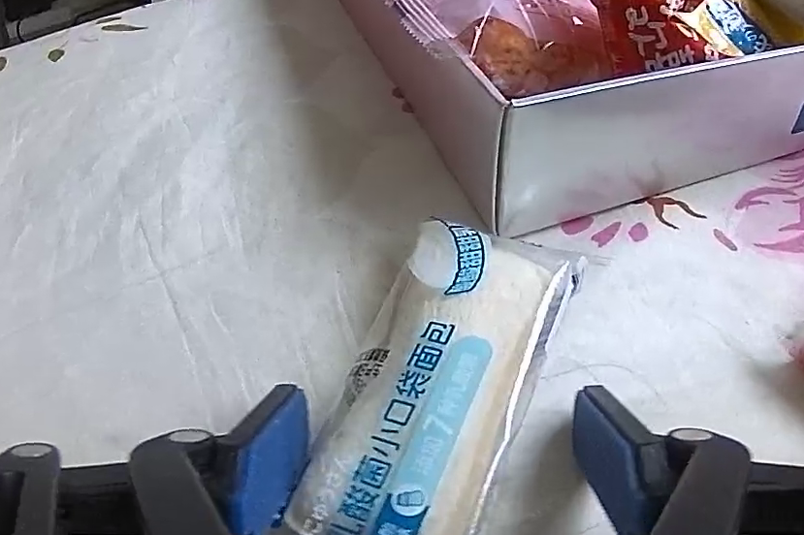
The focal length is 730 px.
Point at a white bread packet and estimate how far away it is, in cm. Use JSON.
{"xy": [394, 487], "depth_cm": 13.0}
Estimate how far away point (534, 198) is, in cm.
19.2
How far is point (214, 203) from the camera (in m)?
0.209
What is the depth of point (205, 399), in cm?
16.2
